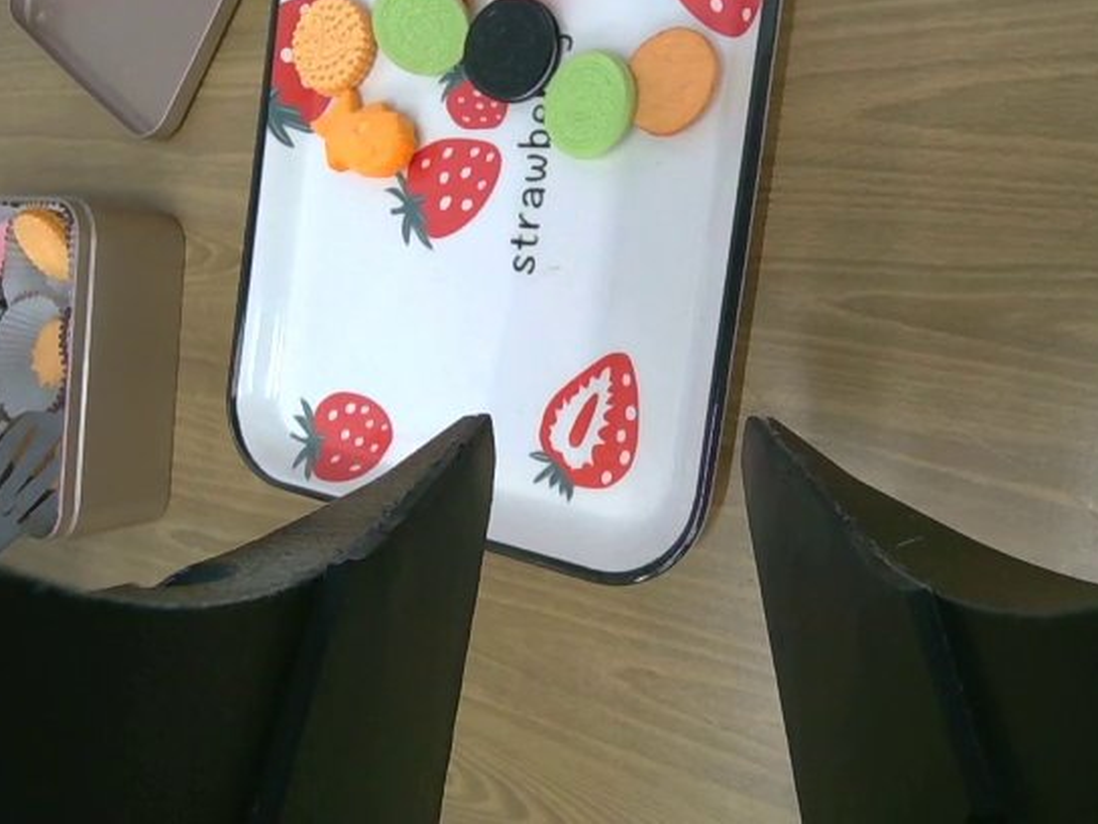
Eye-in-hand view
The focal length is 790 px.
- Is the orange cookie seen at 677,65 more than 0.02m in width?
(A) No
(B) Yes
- (B) Yes
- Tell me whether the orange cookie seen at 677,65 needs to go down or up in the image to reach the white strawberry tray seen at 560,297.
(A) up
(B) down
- (B) down
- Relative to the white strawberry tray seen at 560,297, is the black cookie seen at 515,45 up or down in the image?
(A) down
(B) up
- (B) up
